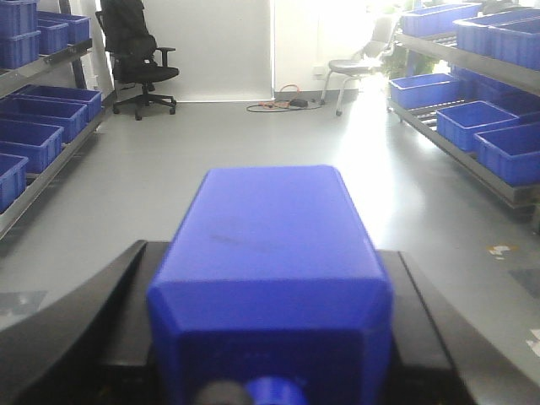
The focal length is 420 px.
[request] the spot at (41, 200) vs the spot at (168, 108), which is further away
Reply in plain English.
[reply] In this photo, of the spot at (41, 200) and the spot at (168, 108), the more distant one is the spot at (168, 108).
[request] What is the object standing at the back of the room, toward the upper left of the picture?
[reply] It is a black office chair with armrests.
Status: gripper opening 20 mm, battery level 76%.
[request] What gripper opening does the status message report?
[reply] 20 mm
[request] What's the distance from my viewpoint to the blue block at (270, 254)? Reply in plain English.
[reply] The z-distance from the camera to the blue block at (270, 254) is 0.3 feet.
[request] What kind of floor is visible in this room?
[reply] A smooth, shiny grey floor
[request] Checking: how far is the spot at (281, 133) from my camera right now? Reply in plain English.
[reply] Seen from the camera, the spot at (281, 133) lies at a depth of 9.9 feet.
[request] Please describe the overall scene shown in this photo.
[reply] The photo shows a bright indoor room with a smooth grey floor and shelves of blue bins along both sides. Two chairs and a coiled cable are near the far wall. A large, blurry blue object fills the lower centre of the view, close to the camera.
